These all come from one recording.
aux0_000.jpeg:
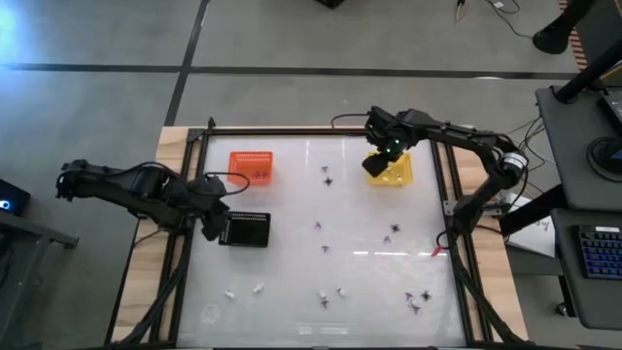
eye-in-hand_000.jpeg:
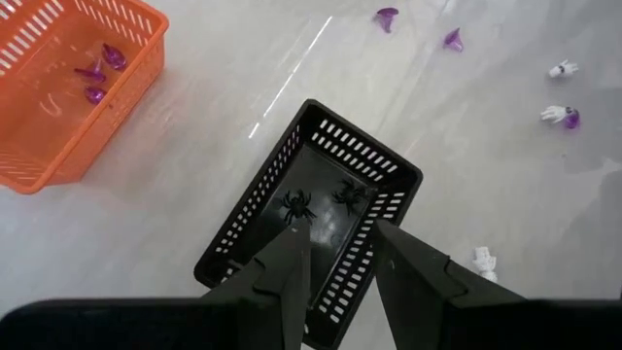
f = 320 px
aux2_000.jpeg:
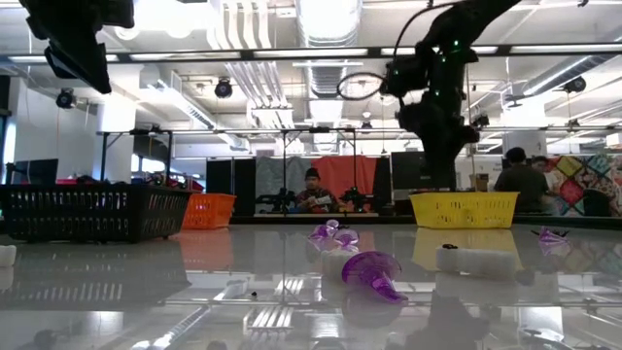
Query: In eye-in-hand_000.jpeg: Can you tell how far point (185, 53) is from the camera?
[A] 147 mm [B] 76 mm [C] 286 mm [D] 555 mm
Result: [C]
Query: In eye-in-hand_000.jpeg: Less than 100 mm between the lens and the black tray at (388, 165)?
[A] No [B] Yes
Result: [A]
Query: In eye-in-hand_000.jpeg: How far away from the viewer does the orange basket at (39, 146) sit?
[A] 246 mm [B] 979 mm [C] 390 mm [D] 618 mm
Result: [A]
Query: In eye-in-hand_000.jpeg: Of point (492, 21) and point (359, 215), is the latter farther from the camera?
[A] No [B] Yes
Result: [A]
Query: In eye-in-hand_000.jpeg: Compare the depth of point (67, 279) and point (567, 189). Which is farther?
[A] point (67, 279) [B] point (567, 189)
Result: [B]
